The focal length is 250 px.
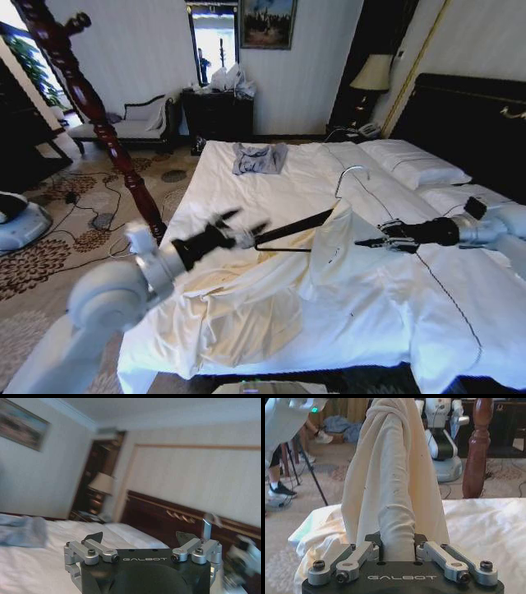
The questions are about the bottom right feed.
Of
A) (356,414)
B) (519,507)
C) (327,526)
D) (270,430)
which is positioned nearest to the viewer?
(270,430)

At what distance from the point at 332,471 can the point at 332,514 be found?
2.21 metres

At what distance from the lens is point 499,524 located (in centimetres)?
88.6

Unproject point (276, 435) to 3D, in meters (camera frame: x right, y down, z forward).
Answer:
(-0.328, -0.167, 0.660)

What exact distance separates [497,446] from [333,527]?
147.21 inches

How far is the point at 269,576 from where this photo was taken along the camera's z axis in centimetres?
142.6

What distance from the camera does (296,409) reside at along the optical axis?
0.61 m

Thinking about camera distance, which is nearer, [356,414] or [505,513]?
[505,513]

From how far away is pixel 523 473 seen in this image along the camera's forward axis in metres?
3.21

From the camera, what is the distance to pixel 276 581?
1.40m

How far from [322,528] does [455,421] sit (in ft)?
7.97

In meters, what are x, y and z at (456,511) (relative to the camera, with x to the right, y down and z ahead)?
(0.230, 0.057, 0.963)

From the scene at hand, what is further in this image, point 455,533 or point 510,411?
point 510,411

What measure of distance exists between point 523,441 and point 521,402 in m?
1.05

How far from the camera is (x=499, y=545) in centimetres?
78.6

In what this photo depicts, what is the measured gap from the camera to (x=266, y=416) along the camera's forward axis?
629 mm

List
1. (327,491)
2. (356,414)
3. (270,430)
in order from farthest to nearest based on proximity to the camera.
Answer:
(356,414) > (327,491) > (270,430)

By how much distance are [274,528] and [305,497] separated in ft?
1.71

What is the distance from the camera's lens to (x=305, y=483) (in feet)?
8.46

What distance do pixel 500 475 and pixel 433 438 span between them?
103.6cm

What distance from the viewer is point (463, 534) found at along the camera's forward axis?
0.82 m

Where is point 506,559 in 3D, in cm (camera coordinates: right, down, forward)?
(31.2, 17.7, 72.9)

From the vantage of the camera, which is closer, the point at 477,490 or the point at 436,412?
the point at 477,490
